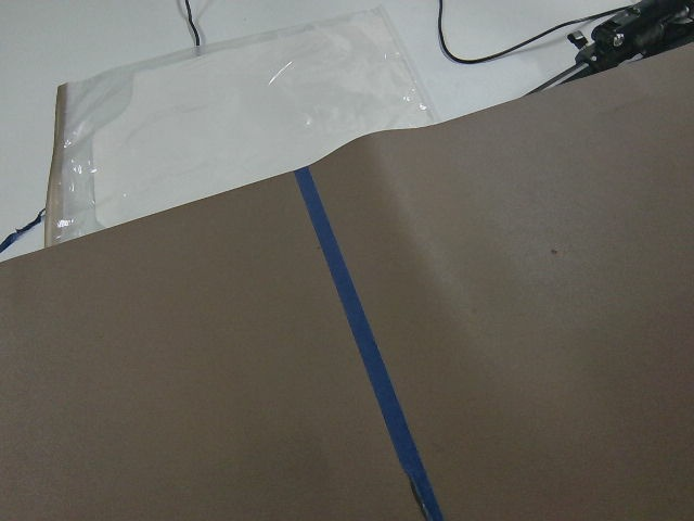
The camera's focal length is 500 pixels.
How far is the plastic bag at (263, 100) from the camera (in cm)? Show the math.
True span ≈ 37.6 cm
Edge pixels: (52, 166), (403, 57)
Apparent span = √((403 − 52)² + (166 − 57)²) = 368 px
Distance = focal length × true span / apparent span = 500 × 37.6 / 368 = 51.1 cm
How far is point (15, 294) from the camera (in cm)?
31.2
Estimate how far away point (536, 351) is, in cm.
26.8
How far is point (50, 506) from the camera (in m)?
0.253
